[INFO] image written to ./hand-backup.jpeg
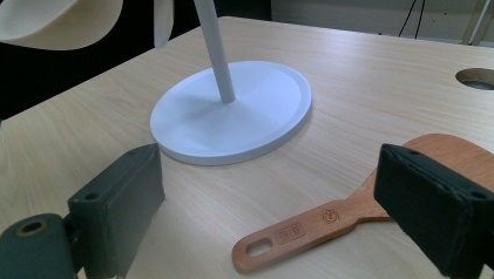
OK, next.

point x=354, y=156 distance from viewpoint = 0.235 m
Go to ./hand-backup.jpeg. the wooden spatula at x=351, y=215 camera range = 0.185 m
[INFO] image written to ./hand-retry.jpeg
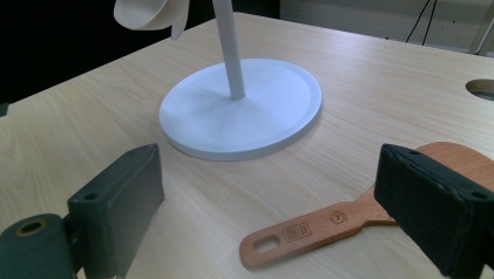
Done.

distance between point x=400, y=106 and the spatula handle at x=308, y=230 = 0.196 m
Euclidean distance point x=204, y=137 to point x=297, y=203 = 0.122 m
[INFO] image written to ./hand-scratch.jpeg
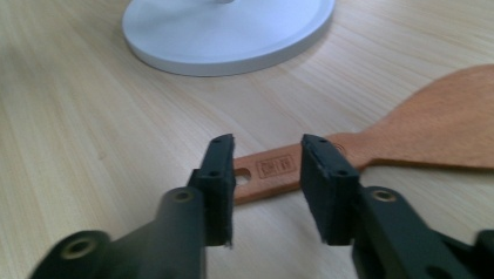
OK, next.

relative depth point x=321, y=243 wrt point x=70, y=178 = -0.034 m
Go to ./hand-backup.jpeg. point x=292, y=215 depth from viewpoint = 0.202 m
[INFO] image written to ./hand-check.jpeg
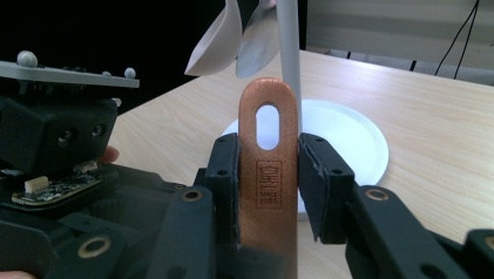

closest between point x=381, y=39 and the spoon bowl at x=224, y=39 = the spoon bowl at x=224, y=39
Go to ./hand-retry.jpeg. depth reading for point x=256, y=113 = 0.295 m
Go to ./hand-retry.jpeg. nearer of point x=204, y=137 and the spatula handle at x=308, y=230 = the spatula handle at x=308, y=230
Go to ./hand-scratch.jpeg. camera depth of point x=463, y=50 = 0.189 m
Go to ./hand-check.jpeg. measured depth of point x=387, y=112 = 0.355 m
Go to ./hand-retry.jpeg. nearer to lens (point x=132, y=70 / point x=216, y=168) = point x=216, y=168
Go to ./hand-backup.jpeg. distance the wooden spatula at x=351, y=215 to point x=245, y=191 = 0.088 m
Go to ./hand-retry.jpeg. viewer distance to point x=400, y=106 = 0.288 m
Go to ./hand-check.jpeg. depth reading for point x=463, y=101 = 0.346 m
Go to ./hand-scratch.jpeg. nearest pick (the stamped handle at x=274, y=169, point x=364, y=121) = the stamped handle at x=274, y=169
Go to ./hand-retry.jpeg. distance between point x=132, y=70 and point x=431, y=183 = 0.485 m
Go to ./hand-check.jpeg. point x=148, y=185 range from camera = 0.146 m
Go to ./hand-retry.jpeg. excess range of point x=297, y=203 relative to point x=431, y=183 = 0.142 m
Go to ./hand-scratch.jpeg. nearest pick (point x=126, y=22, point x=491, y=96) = point x=491, y=96
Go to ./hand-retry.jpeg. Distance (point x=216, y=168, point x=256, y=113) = 0.082 m
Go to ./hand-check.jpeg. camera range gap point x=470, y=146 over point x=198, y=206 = 0.220 m
